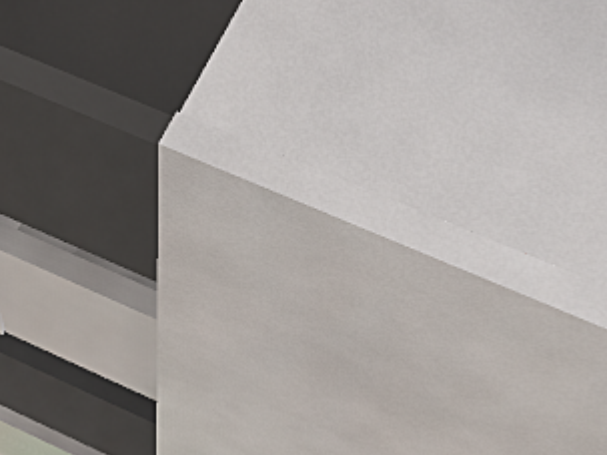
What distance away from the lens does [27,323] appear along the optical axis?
382 mm

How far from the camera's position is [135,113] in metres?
0.250

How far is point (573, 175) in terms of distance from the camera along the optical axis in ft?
0.738

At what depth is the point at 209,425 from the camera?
34.6 centimetres
